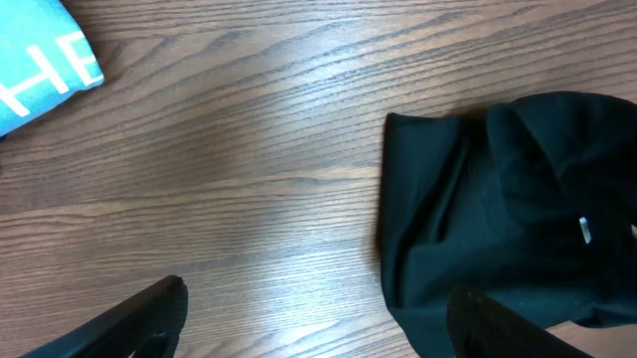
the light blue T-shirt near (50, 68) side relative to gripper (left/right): Left.
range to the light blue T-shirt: 7.4 inches.
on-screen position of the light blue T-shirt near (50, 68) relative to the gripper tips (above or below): Above.
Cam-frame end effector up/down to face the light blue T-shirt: Up.
